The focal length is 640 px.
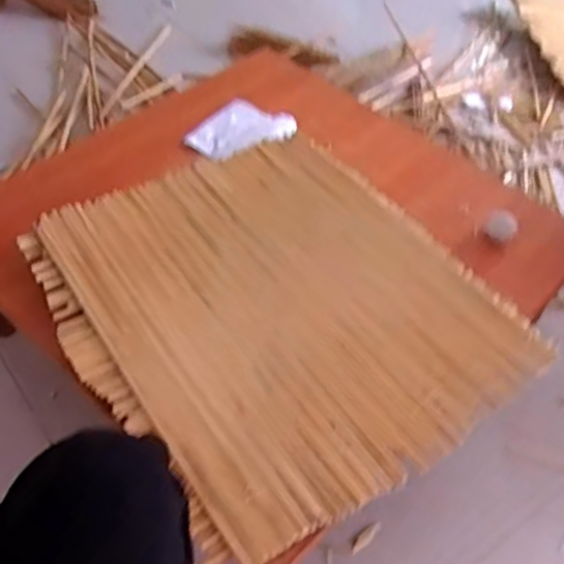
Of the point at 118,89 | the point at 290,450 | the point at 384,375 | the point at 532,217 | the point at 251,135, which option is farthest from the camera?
the point at 118,89

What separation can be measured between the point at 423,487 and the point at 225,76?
0.76 metres

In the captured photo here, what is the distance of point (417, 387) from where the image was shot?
0.72 m

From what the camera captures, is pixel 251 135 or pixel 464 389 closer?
pixel 464 389

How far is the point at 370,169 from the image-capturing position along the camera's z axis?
3.328ft

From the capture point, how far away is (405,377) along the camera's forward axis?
2.390ft

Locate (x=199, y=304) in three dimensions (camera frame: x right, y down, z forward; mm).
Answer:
(-99, 30, 764)

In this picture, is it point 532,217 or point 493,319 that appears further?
point 532,217

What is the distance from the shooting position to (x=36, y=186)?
0.92 metres

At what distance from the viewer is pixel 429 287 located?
2.681 ft

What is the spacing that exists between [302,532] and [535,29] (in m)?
1.57

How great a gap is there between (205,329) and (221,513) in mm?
221

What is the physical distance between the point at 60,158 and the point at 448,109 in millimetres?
937

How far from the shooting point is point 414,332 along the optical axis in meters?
0.77

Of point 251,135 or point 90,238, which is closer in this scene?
point 90,238

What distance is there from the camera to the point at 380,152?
1.05 meters

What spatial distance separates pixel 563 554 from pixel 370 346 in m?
0.42

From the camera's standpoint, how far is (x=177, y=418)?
0.68m

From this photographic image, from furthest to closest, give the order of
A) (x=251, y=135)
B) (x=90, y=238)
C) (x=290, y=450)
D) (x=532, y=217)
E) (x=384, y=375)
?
1. (x=251, y=135)
2. (x=532, y=217)
3. (x=90, y=238)
4. (x=384, y=375)
5. (x=290, y=450)

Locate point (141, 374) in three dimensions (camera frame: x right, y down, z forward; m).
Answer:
(-0.158, 0.105, 0.706)

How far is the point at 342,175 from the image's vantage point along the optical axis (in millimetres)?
982

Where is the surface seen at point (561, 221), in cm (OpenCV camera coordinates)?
(40.0, -8.2, 93.3)

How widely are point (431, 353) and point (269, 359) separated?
19.1cm
